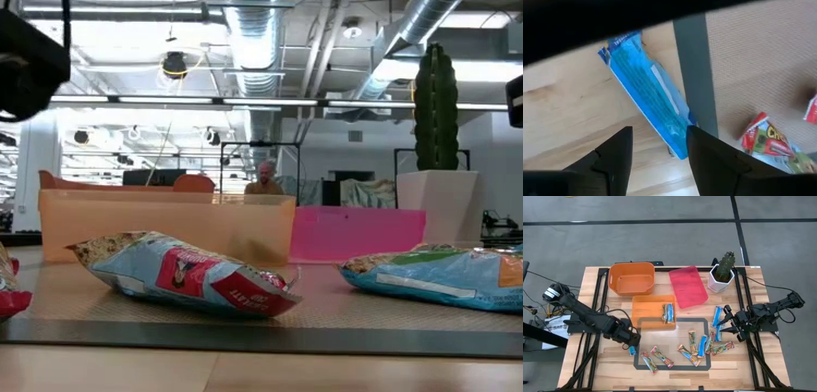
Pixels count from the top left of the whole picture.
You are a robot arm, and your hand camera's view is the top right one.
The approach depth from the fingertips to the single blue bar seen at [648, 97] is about 0.04 metres.
